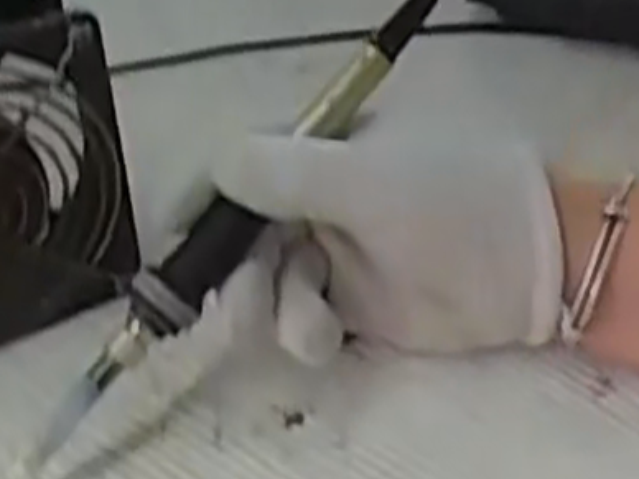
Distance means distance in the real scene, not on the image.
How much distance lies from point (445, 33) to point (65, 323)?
245mm

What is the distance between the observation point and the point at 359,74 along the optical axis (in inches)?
16.42

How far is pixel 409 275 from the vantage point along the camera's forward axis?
1.330ft

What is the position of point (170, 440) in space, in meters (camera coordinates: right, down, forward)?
(-0.049, 0.066, 0.415)

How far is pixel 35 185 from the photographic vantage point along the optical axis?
1.351ft

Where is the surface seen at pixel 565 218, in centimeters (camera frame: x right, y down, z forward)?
(8.2, -0.7, 42.0)

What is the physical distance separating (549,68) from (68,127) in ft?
0.844

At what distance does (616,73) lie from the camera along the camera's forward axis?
0.570 m

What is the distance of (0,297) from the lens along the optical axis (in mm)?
427

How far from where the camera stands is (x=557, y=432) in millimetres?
414

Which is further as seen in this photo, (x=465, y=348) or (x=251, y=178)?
(x=465, y=348)

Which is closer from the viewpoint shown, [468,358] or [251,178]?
[251,178]

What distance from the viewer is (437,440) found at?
407mm

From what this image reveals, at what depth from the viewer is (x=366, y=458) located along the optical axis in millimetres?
406

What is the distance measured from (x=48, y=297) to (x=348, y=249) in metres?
0.111

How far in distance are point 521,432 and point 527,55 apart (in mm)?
227

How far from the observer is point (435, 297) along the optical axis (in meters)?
0.412

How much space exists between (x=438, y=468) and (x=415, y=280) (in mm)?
60

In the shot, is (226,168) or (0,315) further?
(0,315)

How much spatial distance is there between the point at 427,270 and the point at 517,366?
0.052m

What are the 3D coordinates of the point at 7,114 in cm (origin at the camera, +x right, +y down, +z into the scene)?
(-9.8, -3.9, 39.5)
